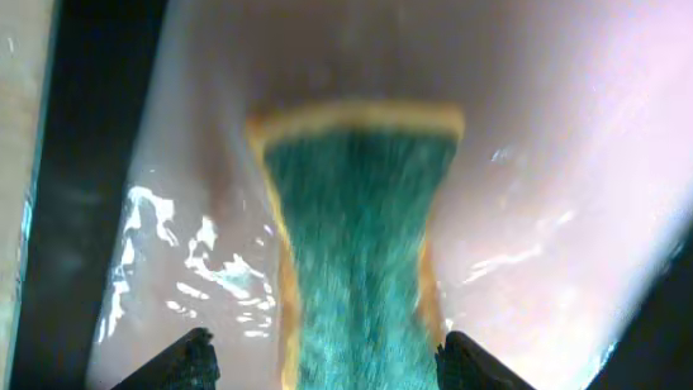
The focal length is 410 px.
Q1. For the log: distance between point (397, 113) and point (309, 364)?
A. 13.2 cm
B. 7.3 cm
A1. B.

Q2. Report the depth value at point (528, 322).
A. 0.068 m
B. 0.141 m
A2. B.

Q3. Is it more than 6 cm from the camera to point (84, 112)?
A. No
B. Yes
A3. B.

